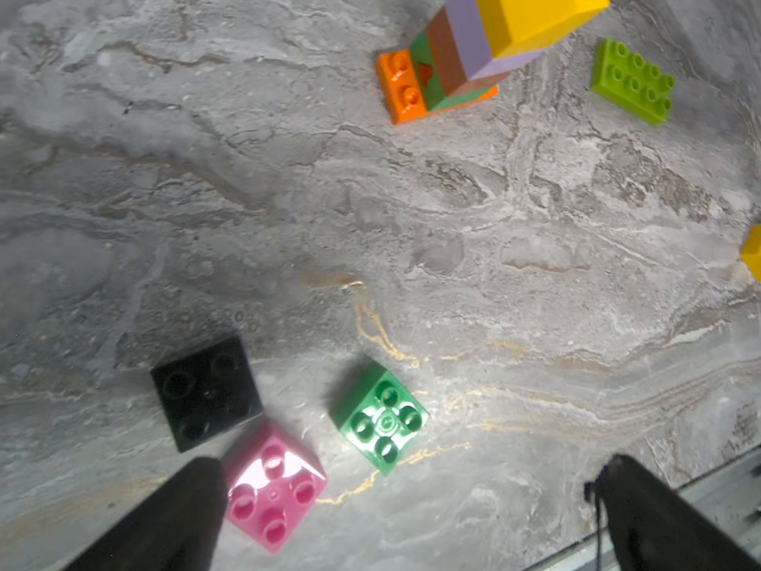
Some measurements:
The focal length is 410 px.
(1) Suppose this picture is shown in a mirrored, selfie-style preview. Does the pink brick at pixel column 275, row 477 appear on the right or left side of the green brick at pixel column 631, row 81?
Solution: right
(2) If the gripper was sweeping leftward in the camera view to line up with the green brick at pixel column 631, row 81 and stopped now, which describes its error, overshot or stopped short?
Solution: overshot
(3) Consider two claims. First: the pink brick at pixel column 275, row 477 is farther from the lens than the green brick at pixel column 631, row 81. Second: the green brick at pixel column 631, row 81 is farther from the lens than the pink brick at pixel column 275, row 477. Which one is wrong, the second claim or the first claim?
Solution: the first claim
